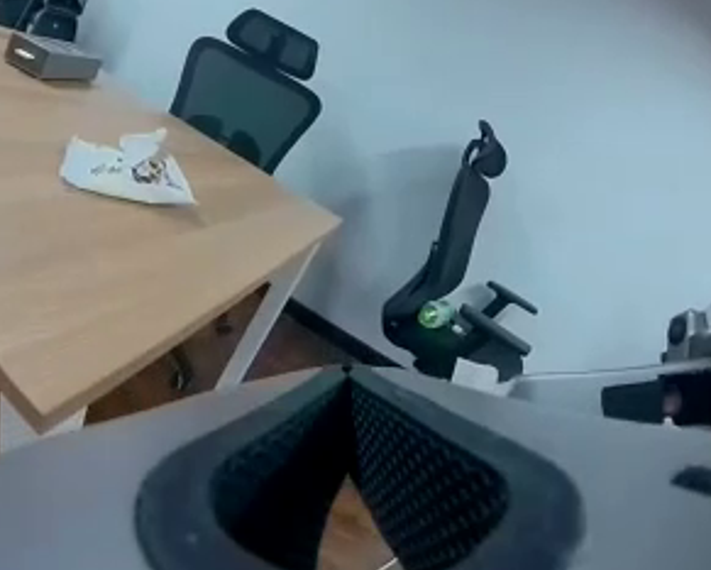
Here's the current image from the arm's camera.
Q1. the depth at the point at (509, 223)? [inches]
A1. 62 inches

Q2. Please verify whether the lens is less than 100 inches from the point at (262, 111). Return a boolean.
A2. true

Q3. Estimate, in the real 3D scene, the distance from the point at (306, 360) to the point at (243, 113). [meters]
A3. 1.06 meters

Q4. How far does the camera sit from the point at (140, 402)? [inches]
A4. 40 inches

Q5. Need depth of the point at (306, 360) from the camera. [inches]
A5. 65 inches

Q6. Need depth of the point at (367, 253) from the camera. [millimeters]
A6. 1717 millimeters

